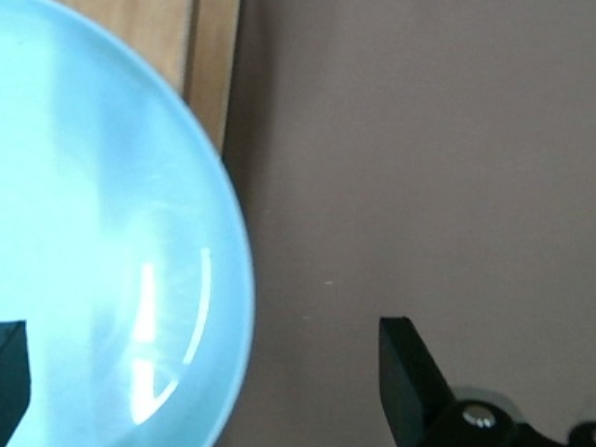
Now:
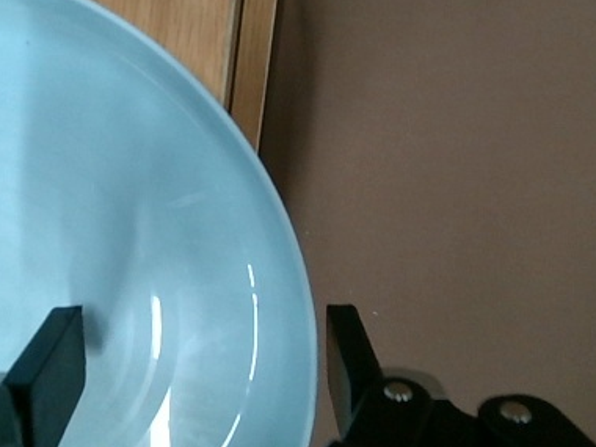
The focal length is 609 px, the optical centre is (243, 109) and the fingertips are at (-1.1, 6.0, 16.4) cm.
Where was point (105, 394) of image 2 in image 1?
[85, 332]
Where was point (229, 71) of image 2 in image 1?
[185, 66]
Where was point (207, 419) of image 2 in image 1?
[169, 348]
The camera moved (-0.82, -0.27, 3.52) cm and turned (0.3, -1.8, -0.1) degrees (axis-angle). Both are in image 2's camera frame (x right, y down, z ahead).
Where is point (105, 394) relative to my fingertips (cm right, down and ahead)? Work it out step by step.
Match in image 1: (85, 332)
Lens distortion: small
Corrected for the turn = (85, 332) rotated by (-0.3, 1.8, 0.1) degrees = (105, 334)
Disparity in y = 334 - 394 = -60 px
Pixels from centre = 334 - 109 = 225 px
Depth = (focal length * move down - pixels from centre * move ahead) / disparity = (609 * (-0.27) - 225 * 3.52) / (-60) = (-164.43 - 792) / (-60) = -956.43 / (-60) = 15.9 cm
Right of the camera = (x - centre x) * depth / focal length = (105 - 243) * 15.9 / 609 = -3.6 cm
Down from the camera = (y - centre y) * depth / focal length = (394 - 109) * 15.9 / 609 = 7.4 cm
From the fingertips = (right, down, depth) - fingertips = (-3.6, 7.4, 15.9) - (-1.1, 6.0, 16.4) = (-2.5, 1.4, -0.5) cm
Would the fingertips close on that exact spot? maybe
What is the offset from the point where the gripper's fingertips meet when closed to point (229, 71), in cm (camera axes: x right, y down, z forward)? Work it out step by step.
Match in image 1: (185, 66)
Lens distortion: small
Corrected for the turn = (185, 66) rotated by (-0.3, 1.8, 0.1) degrees = (204, 69)
Disparity in x = 204 - 229 = -25 px
Pixels from centre = 204 - 243 = -39 px
Depth = (focal length * move right - pixels from centre * move ahead) / disparity = (609 * (-0.82) - (-39) * 3.52) / (-25) = (-499.38 - (-137.28)) / (-25) = -362.1 / (-25) = 14.5 cm
Right of the camera = (x - centre x) * depth / focal length = (229 - 243) * 14.5 / 609 = -0.3 cm
Down from the camera = (y - centre y) * depth / focal length = (71 - 109) * 14.5 / 609 = -0.9 cm
From the fingertips = (right, down, depth) - fingertips = (-0.3, -0.9, 14.5) - (-1.1, 6.0, 16.4) = (0.8, -6.9, -1.9) cm
Would the fingertips close on that exact spot? no
